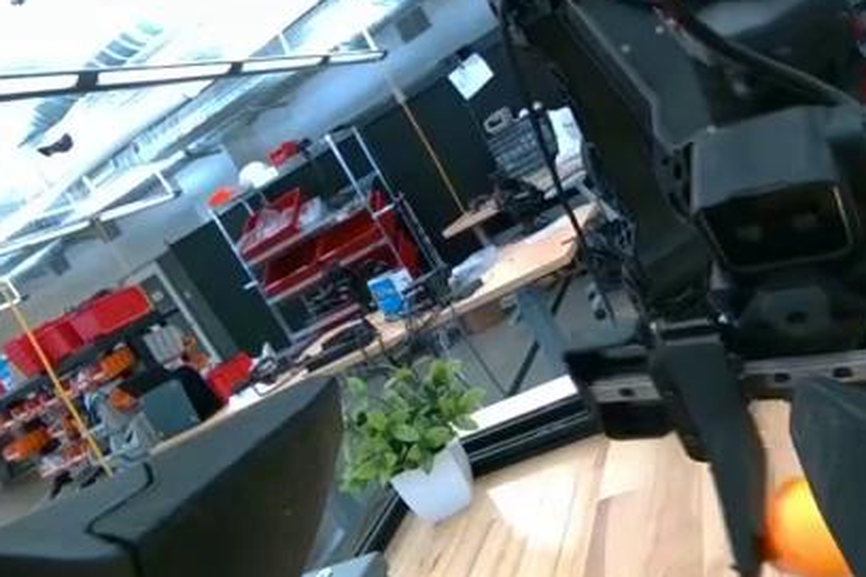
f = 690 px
Input: Would you say the orange fruit is left or right of the gripper?
Output: Right
Input: Moving forward 10 cm along where it's aimed, does the hand stay short of the orange fruit? Return a boolean.
Output: False
